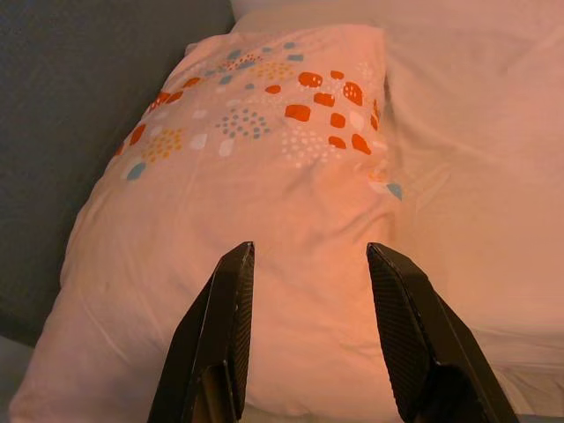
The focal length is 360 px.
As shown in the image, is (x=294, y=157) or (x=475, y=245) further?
(x=475, y=245)

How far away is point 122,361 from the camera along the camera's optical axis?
1.066 ft

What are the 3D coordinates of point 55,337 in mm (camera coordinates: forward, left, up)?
(341, 215, -120)

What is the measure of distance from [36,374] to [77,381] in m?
0.04

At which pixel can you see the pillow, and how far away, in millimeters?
(263, 177), 358 millimeters

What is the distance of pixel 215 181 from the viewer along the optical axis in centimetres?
36.2

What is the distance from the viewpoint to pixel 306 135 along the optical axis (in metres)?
0.39

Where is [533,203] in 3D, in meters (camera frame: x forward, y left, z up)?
(0.455, -0.315, 0.009)

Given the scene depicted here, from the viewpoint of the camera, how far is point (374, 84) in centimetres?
53.9

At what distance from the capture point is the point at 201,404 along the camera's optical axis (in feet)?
0.21

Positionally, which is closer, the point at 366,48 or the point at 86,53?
the point at 86,53

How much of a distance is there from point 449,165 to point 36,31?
52.7 cm

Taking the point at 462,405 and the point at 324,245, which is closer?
the point at 462,405

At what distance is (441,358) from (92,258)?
0.36 m

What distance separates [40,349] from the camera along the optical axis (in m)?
0.35

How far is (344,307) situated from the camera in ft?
0.99

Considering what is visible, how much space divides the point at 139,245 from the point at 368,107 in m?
0.33

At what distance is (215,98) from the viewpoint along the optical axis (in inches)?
18.00
